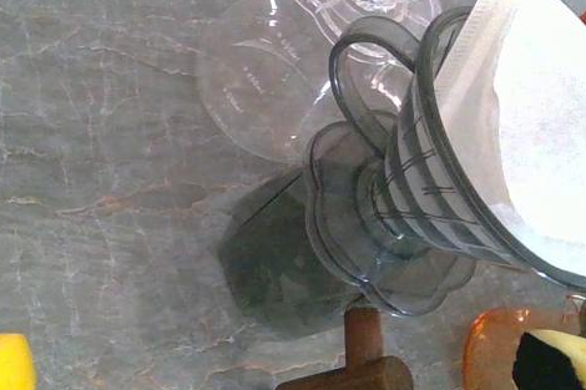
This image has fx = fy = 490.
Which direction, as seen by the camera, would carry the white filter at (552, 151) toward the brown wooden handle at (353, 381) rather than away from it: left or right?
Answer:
Left.
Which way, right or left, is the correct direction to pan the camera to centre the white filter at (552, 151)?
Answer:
Right.
